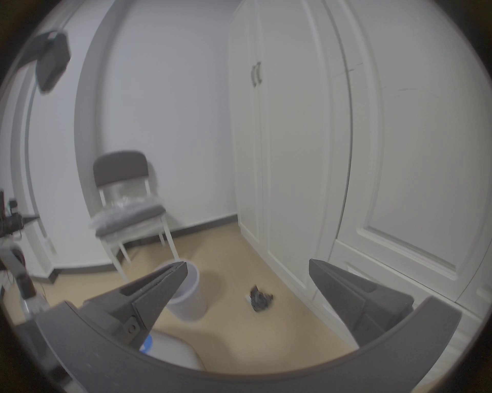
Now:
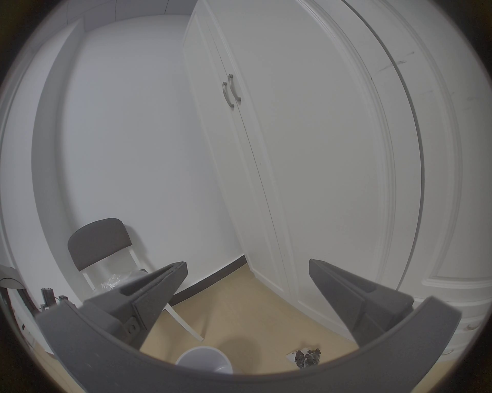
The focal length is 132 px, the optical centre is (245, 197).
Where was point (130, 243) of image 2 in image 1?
[147, 174]
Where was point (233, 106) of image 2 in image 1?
[255, 85]
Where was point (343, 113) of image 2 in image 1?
[313, 100]
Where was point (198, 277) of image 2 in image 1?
[194, 219]
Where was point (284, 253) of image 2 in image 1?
[265, 202]
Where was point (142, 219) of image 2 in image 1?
[162, 159]
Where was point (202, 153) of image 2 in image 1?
[224, 117]
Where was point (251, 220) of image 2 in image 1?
[249, 174]
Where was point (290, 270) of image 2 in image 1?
[267, 217]
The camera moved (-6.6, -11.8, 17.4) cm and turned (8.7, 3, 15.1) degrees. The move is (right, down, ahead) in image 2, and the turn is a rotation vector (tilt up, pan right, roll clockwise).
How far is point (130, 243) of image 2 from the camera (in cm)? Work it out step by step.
Same point in image 1: (147, 174)
Lens distortion: too large to triangulate
Estimated depth ≈ 60.1 cm
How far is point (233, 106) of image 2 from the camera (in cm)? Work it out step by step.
Same point in image 1: (255, 85)
Lens distortion: too large to triangulate
Estimated depth ≈ 39.7 cm
